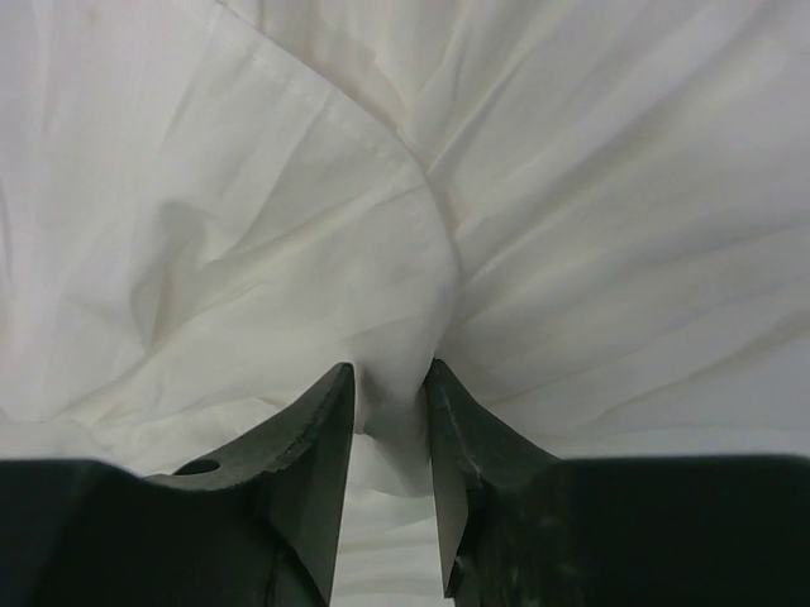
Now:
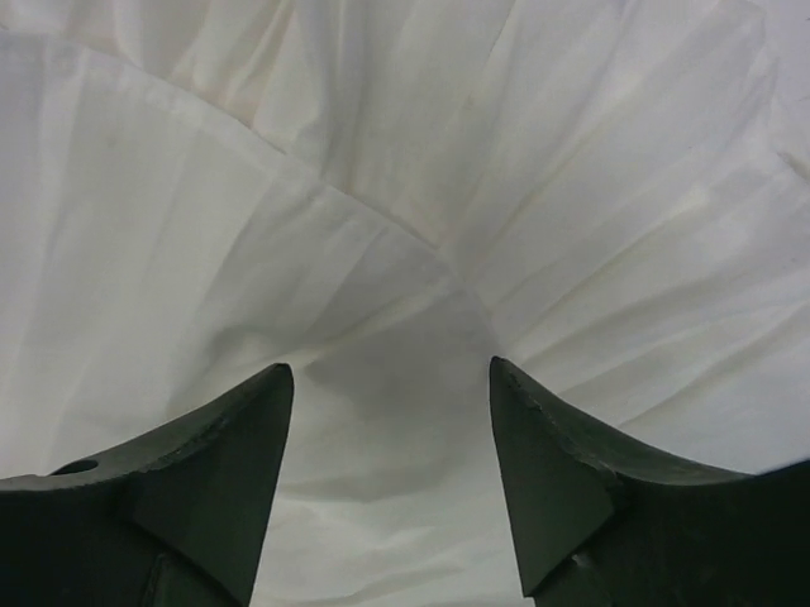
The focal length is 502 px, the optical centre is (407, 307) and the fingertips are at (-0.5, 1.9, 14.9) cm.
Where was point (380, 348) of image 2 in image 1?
[339, 249]
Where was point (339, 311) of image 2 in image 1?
[292, 200]
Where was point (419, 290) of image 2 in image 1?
[378, 181]
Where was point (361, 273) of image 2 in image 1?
[310, 153]
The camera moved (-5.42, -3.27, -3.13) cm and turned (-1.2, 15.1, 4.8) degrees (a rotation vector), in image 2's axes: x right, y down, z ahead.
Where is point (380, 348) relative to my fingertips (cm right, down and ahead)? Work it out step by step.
Same point in image 1: (339, 249)
Lens distortion: small
Without the rotation = (339, 249) rotated by (1.2, -15.1, -4.8) degrees = (190, 246)
Parallax in x = 190 - 380 = -190 px
Pixels from centre = 190 - 407 = -217 px
Depth = (focal length * move right - pixels from centre * move ahead) / parallax = (502 * (-5.42) - (-217) * (-3.13)) / (-190) = (-2720.84 - 679.21) / (-190) = -3400.05 / (-190) = 17.9 cm
Right of the camera = (x - centre x) * depth / focal length = (380 - 407) * 17.9 / 502 = -1.0 cm
Down from the camera = (y - centre y) * depth / focal length = (348 - 307) * 17.9 / 502 = 1.5 cm
From the fingertips = (right, down, depth) - fingertips = (-1.0, 1.5, 17.9) - (-0.5, 1.9, 14.9) = (-0.5, -0.4, 3.0) cm
If I closed now, would that point be between the fingertips? no
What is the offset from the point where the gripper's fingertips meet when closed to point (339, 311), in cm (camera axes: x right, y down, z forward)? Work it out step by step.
Same point in image 1: (292, 200)
Lens distortion: small
Without the rotation = (292, 200) rotated by (1.2, -15.1, -4.8) degrees = (129, 194)
Parallax in x = 129 - 339 = -210 px
Pixels from centre = 129 - 407 = -278 px
Depth = (focal length * move right - pixels from centre * move ahead) / parallax = (502 * (-5.42) - (-278) * (-3.13)) / (-210) = (-2720.84 - 870.14) / (-210) = -3590.98 / (-210) = 17.1 cm
Right of the camera = (x - centre x) * depth / focal length = (339 - 407) * 17.1 / 502 = -2.3 cm
Down from the camera = (y - centre y) * depth / focal length = (311 - 307) * 17.1 / 502 = 0.1 cm
From the fingertips = (right, down, depth) - fingertips = (-2.3, 0.1, 17.1) - (-0.5, 1.9, 14.9) = (-1.8, -1.8, 2.2) cm
If I closed now, would that point be between the fingertips? no
